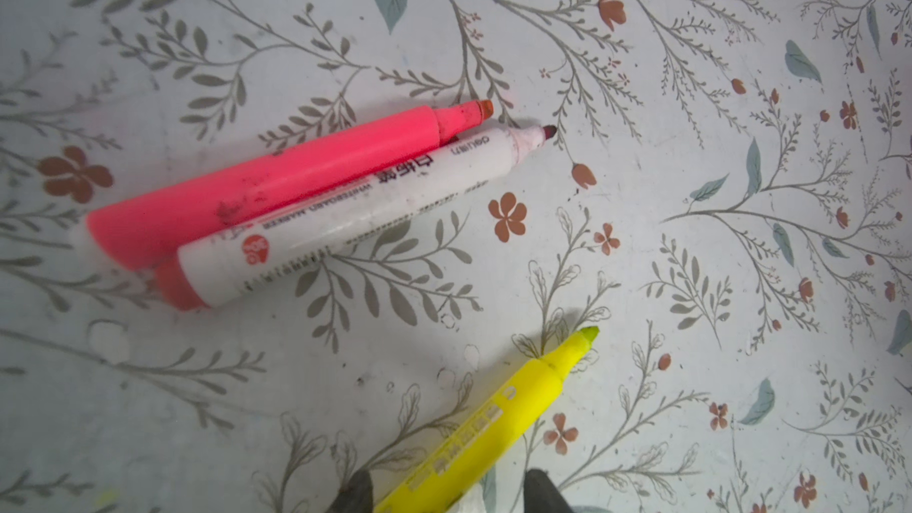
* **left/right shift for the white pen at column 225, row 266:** 57mm left.
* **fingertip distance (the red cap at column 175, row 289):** 88mm.
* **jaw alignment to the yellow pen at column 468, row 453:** 6mm right; 5mm up.
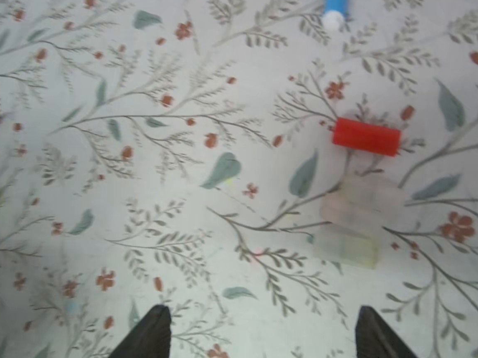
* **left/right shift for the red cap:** 68mm right.
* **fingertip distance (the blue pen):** 180mm.
